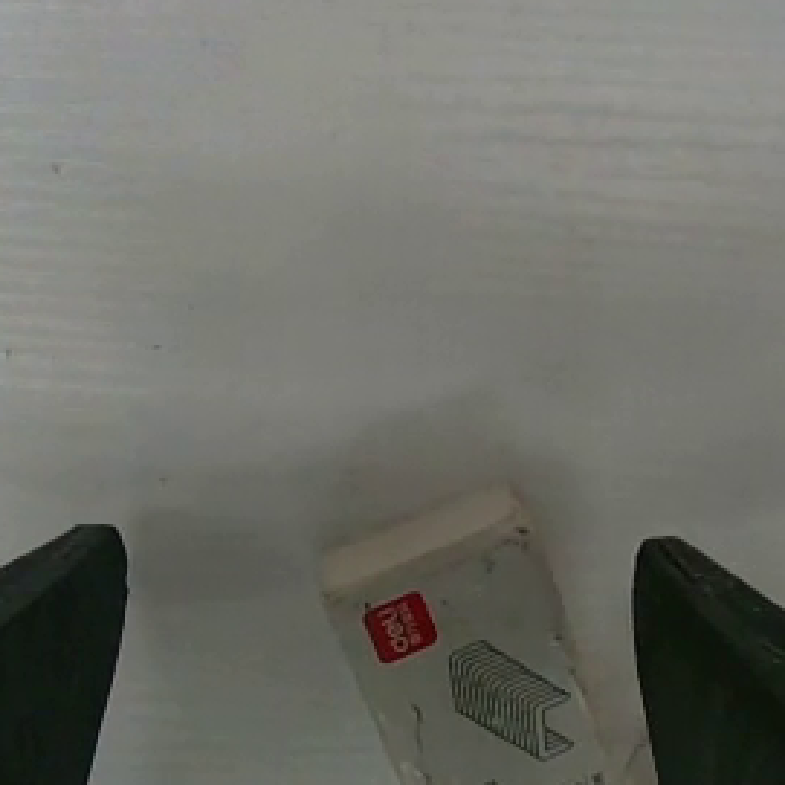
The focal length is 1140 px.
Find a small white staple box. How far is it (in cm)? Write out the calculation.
Position in the image: (470, 693)
Endpoints: (380, 729), (565, 654)
Span in the image = sqrt((565 - 380)^2 + (729 - 654)^2) = 200 px
Physical span: about 2.8 cm
Distance = focal length * physical span / span in the image = 1140 * 2.8 / 200 = 16.0 cm
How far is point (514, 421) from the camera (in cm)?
16.1
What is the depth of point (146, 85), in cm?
13.9
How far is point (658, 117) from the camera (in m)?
0.151
